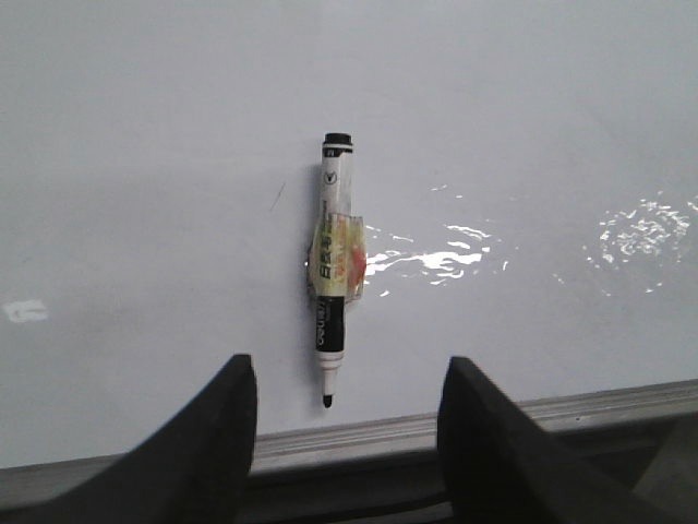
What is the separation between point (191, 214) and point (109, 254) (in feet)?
0.146

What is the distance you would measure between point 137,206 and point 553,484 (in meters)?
0.247

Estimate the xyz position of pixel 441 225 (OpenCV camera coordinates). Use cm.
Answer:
(5.0, -0.8, 29.2)

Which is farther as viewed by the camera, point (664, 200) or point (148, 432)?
point (664, 200)

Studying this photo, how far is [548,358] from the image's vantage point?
0.984 feet

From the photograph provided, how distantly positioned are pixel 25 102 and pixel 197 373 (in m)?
0.158

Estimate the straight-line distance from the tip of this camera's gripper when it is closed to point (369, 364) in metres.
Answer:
0.174

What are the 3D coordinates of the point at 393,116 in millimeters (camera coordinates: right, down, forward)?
(23, -66, 288)

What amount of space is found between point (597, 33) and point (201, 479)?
312 millimetres

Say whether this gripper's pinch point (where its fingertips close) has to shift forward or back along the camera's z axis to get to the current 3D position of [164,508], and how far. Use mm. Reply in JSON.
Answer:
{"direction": "back", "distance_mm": 54}

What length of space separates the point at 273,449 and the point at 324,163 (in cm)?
14.9

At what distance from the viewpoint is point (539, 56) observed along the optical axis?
0.297 meters

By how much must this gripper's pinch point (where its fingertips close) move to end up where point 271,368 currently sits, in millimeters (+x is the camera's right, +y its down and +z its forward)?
(-41, 34, 164)

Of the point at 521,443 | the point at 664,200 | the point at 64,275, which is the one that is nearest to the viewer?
the point at 521,443

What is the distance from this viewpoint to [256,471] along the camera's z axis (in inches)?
10.86

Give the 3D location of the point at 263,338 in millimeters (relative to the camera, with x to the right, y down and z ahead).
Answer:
(-45, 51, 280)

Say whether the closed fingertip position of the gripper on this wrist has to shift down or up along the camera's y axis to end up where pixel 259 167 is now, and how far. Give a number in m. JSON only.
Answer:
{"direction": "up", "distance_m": 0.071}

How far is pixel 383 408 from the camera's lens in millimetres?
288

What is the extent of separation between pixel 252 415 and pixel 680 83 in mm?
312

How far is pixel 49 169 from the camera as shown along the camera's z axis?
0.876 feet

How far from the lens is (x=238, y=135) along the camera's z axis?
0.278 metres

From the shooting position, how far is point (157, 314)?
0.897 ft

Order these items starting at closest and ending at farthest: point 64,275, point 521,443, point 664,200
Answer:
1. point 521,443
2. point 64,275
3. point 664,200

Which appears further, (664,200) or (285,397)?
(664,200)

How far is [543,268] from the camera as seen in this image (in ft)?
0.983

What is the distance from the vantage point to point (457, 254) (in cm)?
29.3
